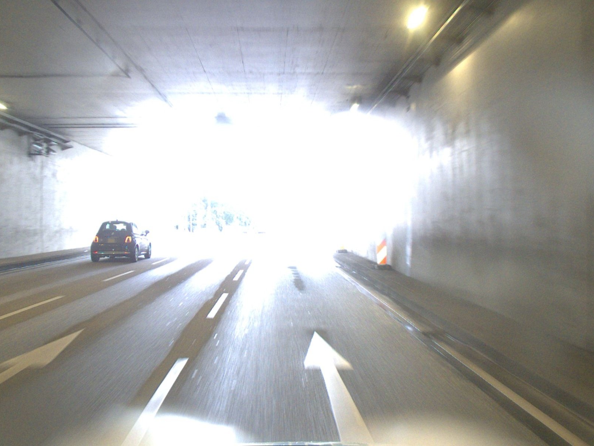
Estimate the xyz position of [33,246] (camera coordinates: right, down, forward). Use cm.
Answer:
(-1000, 87, 2260)

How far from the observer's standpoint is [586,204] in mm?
6684

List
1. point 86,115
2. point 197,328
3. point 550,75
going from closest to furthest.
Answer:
point 550,75 → point 197,328 → point 86,115

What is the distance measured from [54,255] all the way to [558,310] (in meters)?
20.5

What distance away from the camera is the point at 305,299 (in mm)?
11515

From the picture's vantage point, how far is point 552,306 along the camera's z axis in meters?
7.44

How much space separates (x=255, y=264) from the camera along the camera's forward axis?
20315mm

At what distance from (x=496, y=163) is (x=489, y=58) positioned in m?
1.62

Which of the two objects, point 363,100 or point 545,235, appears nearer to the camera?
point 545,235

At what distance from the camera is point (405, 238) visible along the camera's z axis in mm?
15793

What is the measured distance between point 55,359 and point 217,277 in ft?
31.1

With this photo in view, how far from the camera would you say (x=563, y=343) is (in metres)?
6.69

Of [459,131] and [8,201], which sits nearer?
[459,131]

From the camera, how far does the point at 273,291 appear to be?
12.8 metres

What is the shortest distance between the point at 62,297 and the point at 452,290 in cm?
760

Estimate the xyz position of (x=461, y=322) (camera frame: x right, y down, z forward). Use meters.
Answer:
(2.23, 1.29, 8.18)

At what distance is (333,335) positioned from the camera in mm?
7989

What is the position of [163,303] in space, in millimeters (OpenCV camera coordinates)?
(-2459, 1406, 11048)

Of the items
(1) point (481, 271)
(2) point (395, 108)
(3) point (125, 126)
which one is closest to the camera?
(1) point (481, 271)

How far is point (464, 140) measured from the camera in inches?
426

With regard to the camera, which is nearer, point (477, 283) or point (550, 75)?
point (550, 75)

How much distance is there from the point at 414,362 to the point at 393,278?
7.62 metres

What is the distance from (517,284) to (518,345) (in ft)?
6.55
